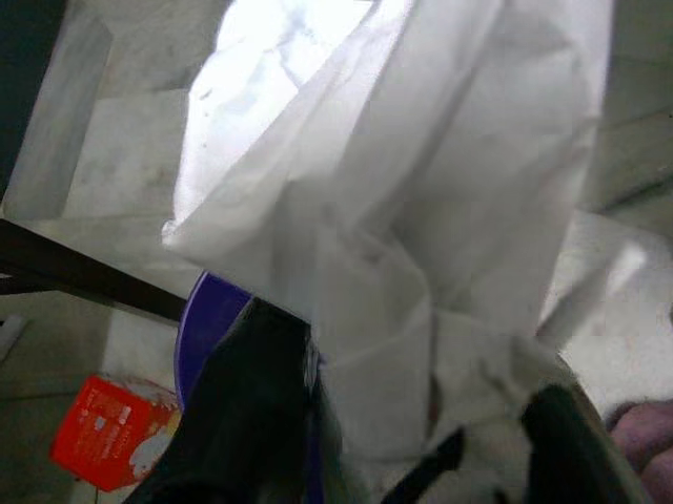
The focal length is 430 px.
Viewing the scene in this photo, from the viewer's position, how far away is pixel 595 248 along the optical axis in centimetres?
59.9

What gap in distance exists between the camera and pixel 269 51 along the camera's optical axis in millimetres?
87

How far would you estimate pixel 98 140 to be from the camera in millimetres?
878

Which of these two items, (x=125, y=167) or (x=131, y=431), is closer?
(x=131, y=431)

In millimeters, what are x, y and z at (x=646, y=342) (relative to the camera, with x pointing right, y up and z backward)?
(412, -126, -557)

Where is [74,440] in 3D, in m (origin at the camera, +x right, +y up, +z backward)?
(-0.350, -0.258, -0.563)

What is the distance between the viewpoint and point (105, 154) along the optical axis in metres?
0.864

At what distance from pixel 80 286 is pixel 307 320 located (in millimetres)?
500

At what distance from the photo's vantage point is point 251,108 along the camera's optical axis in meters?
0.083

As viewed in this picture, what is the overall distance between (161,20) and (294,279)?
1.087m

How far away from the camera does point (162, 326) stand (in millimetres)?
728

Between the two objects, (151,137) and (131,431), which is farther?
(151,137)

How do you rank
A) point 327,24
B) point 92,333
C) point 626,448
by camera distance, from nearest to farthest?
point 327,24 < point 626,448 < point 92,333

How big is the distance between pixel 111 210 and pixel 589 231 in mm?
835

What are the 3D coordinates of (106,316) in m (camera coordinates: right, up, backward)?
(-0.418, -0.126, -0.769)

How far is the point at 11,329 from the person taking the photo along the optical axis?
0.799 meters

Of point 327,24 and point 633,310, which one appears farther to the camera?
point 633,310

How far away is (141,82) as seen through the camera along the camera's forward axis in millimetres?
898

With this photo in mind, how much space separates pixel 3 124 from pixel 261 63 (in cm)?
105.6

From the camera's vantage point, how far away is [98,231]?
2.691ft

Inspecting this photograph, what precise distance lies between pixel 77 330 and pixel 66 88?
1.793ft

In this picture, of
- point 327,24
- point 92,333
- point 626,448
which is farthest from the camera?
point 92,333

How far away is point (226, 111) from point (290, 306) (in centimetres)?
4.4
